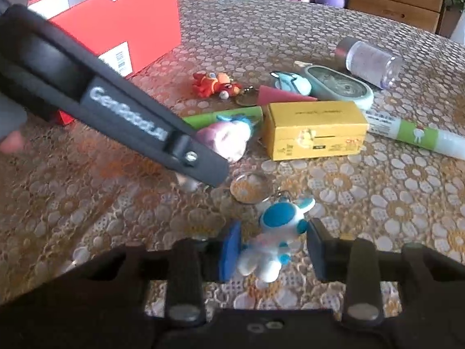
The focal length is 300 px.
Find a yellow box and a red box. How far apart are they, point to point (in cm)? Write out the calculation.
Yellow box: at (321, 129), depth: about 20.7 cm
Red box: at (126, 16), depth: about 27.8 cm
Gap across the image: about 23.5 cm
Depth gap = 27.8 - 20.7 = 7.1 cm
Total distance = sqrt(gap across the image^2 + depth gap^2) = sqrt(23.5^2 + 7.1^2) = 24.5 cm
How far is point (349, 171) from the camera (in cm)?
22.0
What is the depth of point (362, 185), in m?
0.210
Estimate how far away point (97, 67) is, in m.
0.075
